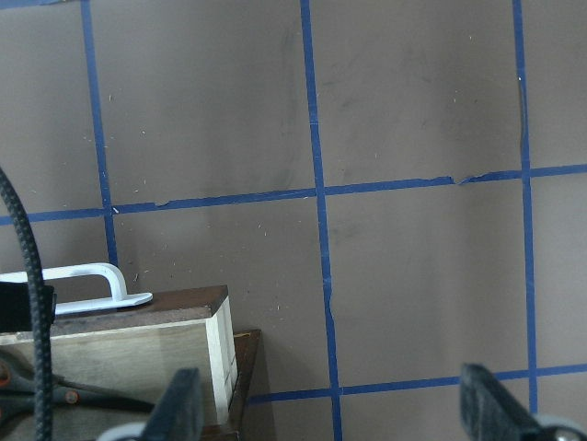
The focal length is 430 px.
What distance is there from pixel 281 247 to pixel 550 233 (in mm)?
315

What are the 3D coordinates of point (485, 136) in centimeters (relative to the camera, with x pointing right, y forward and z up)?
(21.9, 48.8, 9.6)

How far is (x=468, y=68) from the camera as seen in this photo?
0.48 meters

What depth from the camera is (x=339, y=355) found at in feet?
1.66

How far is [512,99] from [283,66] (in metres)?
0.26

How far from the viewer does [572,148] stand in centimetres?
49.0

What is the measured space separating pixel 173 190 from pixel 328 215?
180 mm

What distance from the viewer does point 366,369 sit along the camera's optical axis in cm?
50.9

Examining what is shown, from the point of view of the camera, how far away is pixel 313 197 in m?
0.49

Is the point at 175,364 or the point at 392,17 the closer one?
the point at 175,364

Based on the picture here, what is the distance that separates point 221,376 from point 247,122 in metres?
0.28

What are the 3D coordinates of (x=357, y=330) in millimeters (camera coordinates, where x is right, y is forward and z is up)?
(76, 505, -131)

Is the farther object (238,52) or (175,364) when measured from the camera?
(238,52)

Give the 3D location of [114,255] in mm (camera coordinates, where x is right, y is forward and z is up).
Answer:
(-207, 494, -40)

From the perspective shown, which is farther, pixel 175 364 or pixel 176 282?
pixel 176 282

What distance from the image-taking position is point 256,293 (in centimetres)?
50.0

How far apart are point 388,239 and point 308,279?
4.09 inches

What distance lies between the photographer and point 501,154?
1.607 ft

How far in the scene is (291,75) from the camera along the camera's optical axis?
47.9 cm

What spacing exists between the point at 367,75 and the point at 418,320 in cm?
29.0

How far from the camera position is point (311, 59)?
0.48 metres
